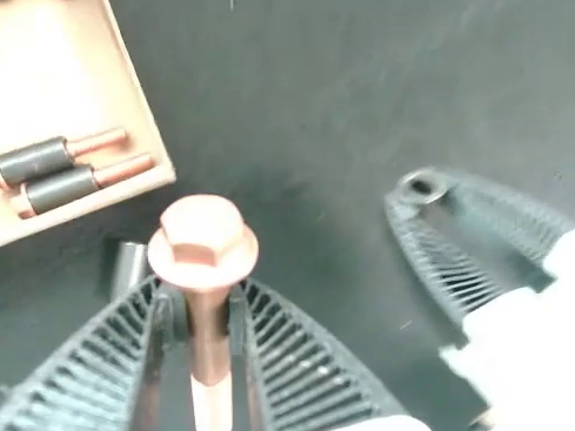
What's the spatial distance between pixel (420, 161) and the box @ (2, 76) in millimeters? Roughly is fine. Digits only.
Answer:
250
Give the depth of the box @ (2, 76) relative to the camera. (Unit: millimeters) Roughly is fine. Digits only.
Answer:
302
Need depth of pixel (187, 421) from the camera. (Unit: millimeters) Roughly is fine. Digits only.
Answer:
298
